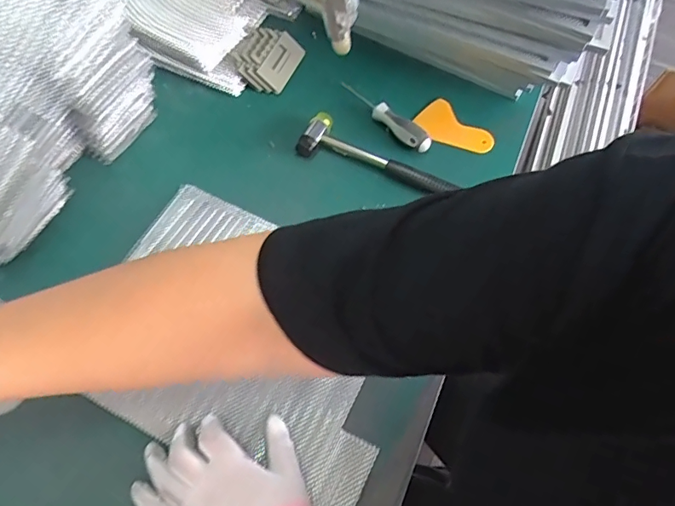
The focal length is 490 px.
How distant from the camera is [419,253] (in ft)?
0.816

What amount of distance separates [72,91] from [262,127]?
0.746 ft

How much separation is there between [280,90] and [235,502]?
1.614 feet

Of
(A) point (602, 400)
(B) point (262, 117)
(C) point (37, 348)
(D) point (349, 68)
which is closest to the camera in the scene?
(A) point (602, 400)

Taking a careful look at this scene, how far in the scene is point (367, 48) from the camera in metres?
0.736

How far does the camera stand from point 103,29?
470mm

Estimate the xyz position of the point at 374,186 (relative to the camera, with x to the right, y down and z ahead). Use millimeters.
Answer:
(45, -80, 590)

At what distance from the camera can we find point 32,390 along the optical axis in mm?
309

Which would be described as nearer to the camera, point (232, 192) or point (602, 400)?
point (602, 400)

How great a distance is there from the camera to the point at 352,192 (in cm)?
58.6

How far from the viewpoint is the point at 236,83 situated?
25.35 inches

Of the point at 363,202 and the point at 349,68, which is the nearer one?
the point at 363,202

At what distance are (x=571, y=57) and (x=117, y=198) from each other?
0.563 metres

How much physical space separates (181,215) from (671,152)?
0.479 metres

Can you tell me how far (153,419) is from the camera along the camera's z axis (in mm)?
458

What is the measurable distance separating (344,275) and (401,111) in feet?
2.075

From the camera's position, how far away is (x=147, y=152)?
1.998 feet

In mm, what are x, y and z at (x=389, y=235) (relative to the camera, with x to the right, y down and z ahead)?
(28, -9, 260)

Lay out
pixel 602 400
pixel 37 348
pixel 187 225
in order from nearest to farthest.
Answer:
pixel 602 400 → pixel 37 348 → pixel 187 225

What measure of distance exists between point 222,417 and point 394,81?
56.6cm

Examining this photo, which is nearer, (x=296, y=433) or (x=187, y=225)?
(x=296, y=433)

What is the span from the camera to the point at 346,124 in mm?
639

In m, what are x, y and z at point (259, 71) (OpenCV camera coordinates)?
(-0.103, -0.239, 0.642)
